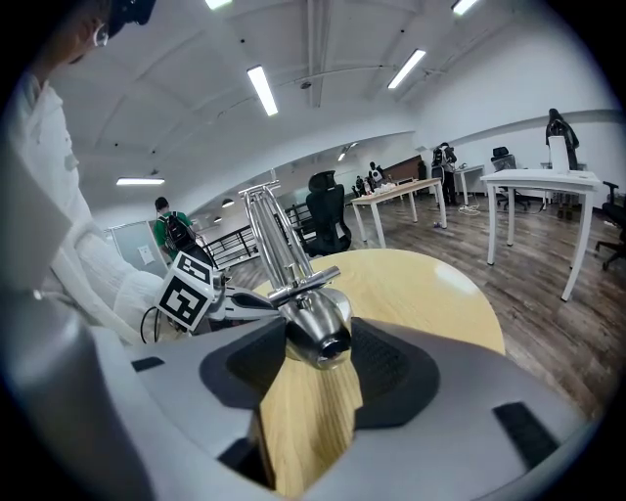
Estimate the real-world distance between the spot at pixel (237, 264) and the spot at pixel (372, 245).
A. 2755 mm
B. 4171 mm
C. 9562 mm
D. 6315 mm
B
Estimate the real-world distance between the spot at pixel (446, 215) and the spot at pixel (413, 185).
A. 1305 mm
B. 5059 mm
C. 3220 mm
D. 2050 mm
A
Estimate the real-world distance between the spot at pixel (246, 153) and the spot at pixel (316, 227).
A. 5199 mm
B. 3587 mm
B
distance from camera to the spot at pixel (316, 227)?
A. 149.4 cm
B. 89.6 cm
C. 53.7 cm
A
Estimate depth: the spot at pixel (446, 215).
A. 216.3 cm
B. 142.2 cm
A
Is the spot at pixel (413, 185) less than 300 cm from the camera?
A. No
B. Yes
B
